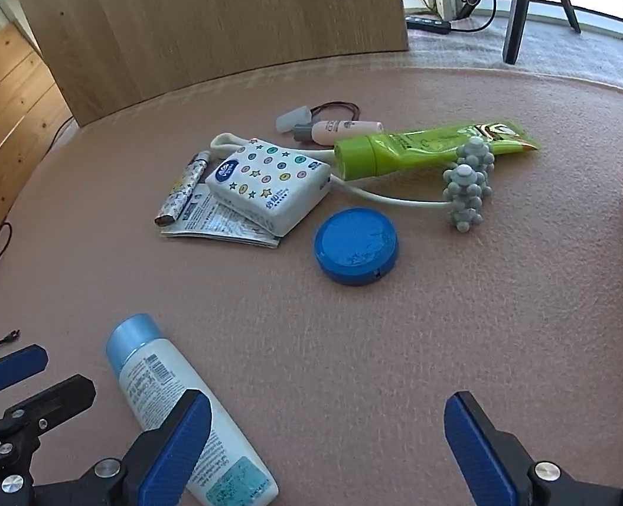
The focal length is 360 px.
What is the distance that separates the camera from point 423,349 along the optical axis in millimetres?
180

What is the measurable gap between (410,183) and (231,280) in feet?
0.455

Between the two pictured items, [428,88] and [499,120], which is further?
[428,88]

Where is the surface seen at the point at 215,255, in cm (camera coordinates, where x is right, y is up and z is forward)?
(-6.9, -0.1, 25.6)

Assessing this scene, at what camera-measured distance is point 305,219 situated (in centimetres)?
25.1

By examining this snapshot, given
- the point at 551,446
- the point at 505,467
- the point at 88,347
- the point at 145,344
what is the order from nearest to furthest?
the point at 505,467, the point at 551,446, the point at 145,344, the point at 88,347

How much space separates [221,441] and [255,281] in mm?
105

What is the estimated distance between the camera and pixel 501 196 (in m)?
0.220

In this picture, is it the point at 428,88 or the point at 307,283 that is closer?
the point at 307,283

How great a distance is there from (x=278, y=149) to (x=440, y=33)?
0.296 m

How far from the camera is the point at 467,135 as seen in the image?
23.5 cm

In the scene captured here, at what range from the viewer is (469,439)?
0.269 feet

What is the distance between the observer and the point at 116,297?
0.265 meters

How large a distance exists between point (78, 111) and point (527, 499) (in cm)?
71.5

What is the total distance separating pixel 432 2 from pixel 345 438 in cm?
51.8

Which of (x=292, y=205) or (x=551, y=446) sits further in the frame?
(x=292, y=205)

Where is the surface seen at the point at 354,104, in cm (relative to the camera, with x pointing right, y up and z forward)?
(3.7, 13.5, 31.1)

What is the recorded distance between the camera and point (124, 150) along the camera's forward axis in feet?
1.331

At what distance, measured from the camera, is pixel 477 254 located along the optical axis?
0.661ft

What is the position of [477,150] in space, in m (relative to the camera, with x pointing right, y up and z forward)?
(0.096, 0.063, 0.193)

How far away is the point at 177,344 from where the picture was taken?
224 mm

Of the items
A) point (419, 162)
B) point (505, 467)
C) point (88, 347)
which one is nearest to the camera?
point (505, 467)

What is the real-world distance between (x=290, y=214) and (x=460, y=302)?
0.376ft
